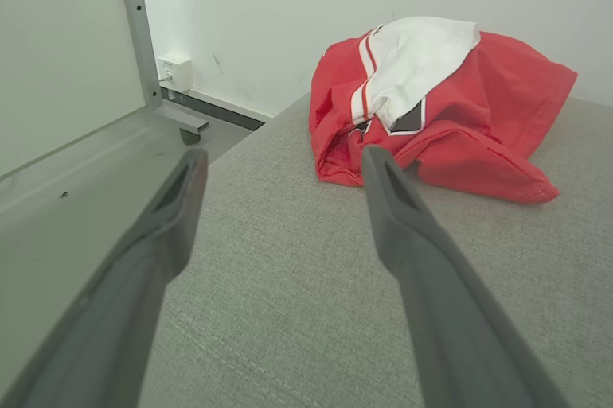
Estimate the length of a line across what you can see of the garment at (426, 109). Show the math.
True size ~ 22.3 cm
Endpoints: (311, 98), (553, 122)
Size in pixels = sqrt((553 - 311)**2 + (122 - 98)**2) = 243 px
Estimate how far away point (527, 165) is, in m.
0.277
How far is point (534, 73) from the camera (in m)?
0.348
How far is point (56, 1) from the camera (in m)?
0.750
